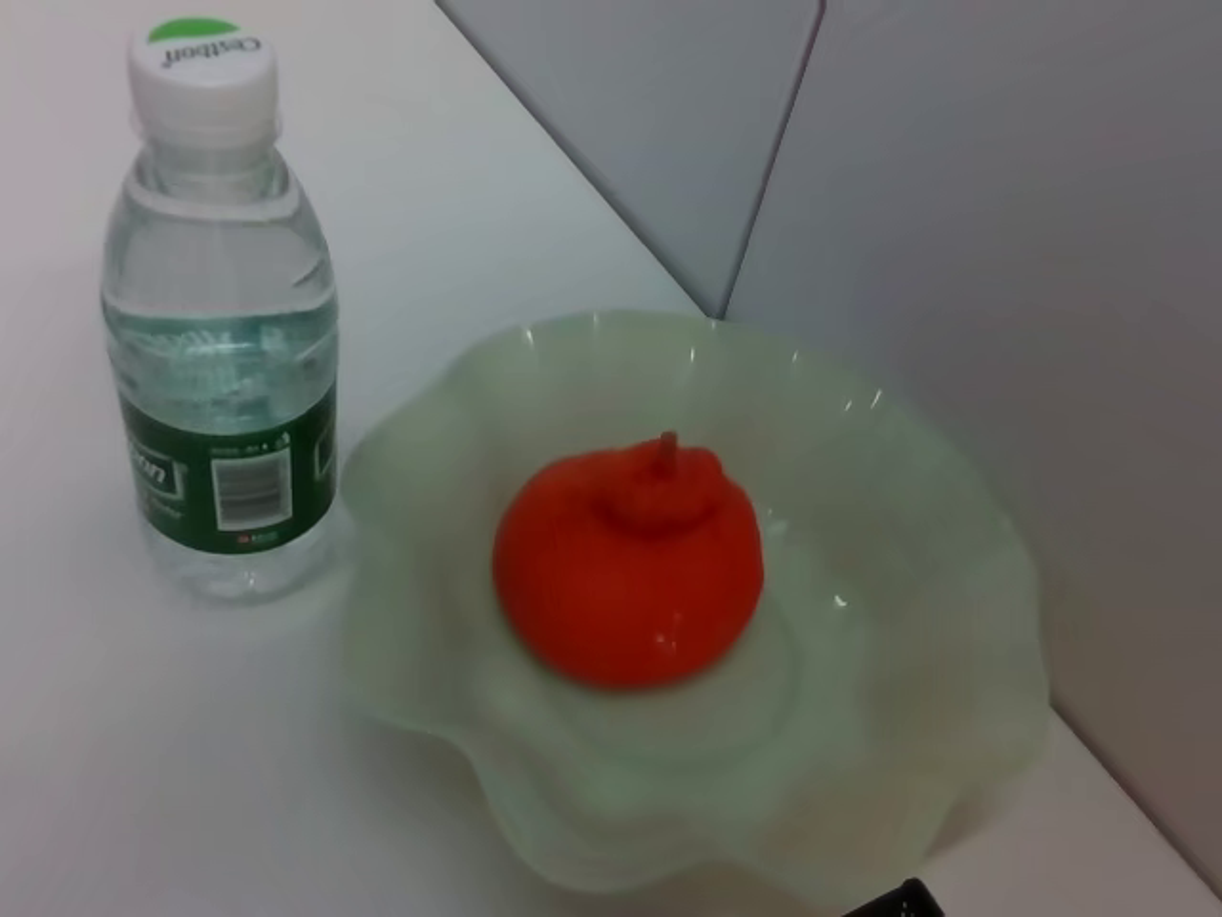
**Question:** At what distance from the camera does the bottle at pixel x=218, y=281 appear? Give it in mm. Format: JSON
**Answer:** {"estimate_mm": 284}

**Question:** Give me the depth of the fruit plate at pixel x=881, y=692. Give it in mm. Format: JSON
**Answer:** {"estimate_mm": 377}

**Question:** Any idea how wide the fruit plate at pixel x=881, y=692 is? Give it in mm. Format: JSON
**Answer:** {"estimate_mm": 203}

